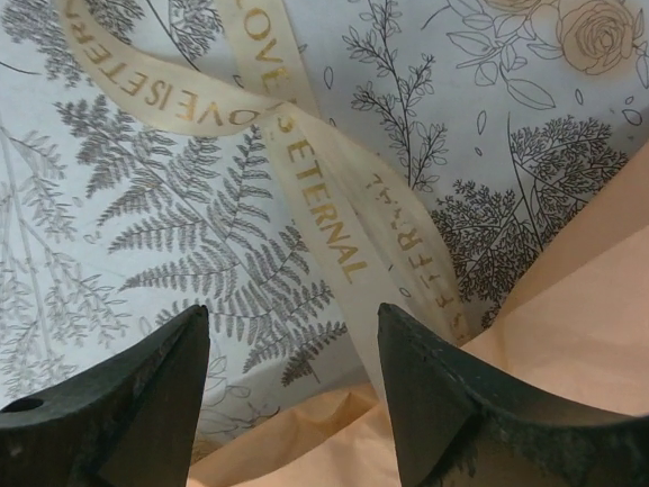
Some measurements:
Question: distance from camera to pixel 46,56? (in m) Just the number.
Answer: 0.192

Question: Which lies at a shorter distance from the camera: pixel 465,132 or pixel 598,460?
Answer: pixel 598,460

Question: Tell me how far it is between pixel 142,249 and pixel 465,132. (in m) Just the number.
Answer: 0.144

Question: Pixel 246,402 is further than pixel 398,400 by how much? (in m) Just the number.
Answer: 0.103

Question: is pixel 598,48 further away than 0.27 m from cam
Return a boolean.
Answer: false

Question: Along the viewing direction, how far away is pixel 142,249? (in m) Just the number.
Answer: 0.209

